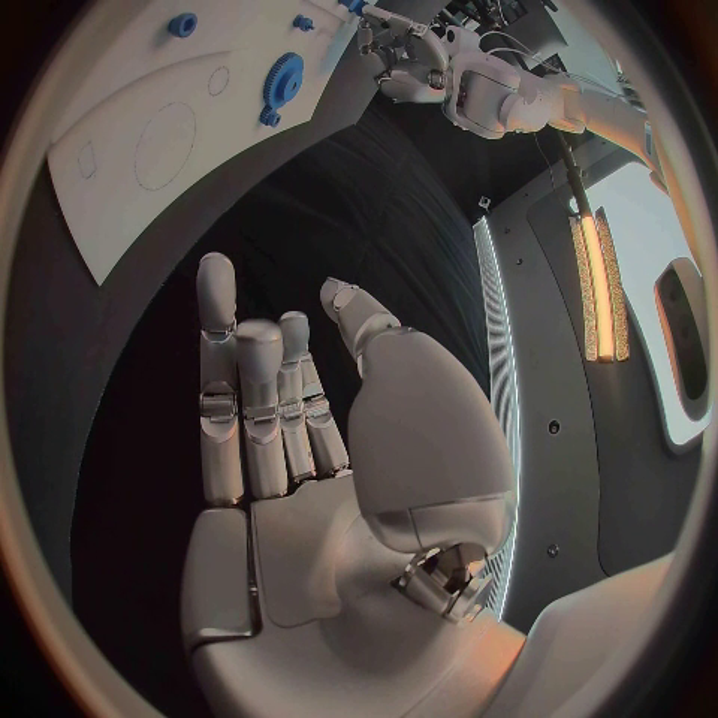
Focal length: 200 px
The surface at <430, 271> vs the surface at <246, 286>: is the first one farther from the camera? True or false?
True
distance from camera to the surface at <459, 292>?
157 centimetres
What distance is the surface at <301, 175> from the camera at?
80 centimetres
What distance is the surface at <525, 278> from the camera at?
152 centimetres
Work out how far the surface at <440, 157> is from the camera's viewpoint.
193 centimetres
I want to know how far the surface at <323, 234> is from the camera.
81 centimetres
